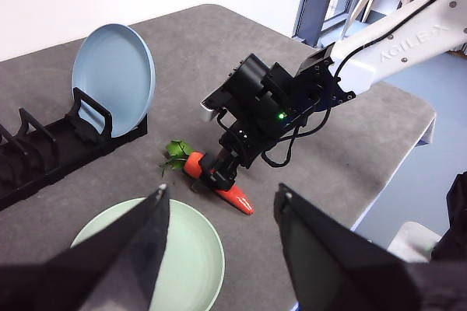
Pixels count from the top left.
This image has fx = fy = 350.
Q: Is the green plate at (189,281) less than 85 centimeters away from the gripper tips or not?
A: yes
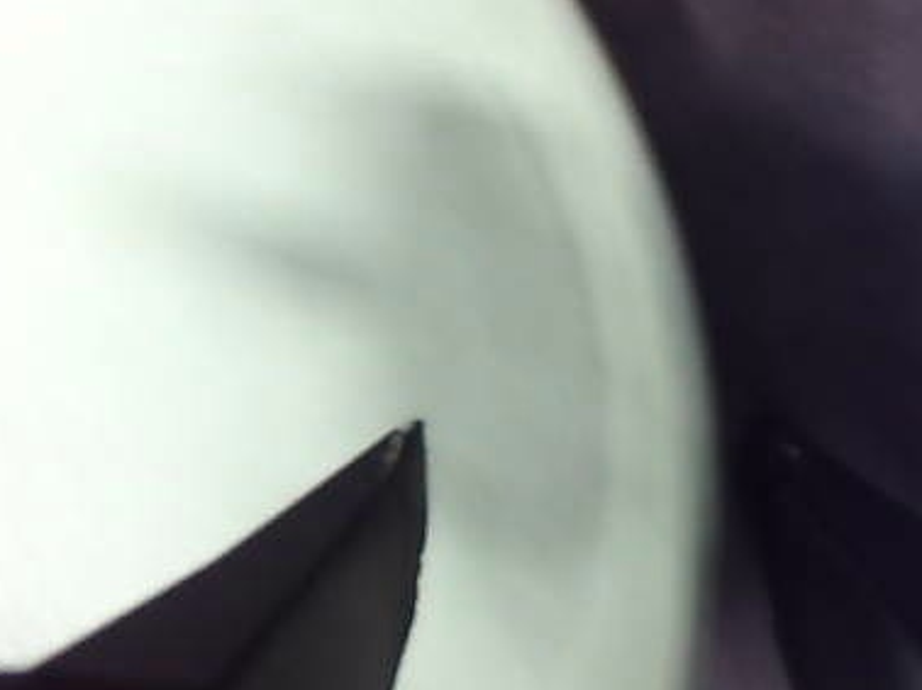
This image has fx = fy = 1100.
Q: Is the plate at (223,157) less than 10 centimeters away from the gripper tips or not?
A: yes
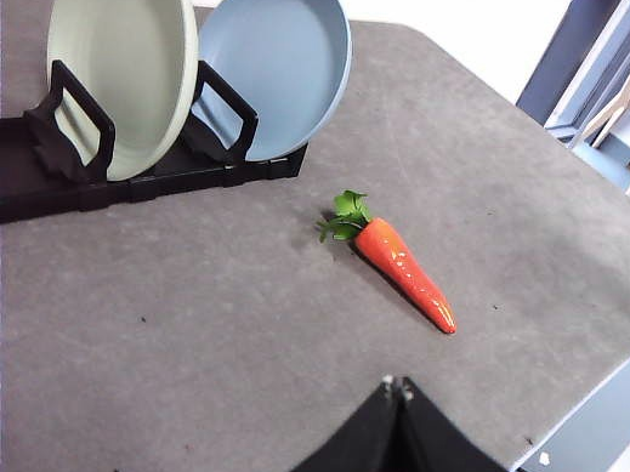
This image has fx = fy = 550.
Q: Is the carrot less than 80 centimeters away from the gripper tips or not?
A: yes
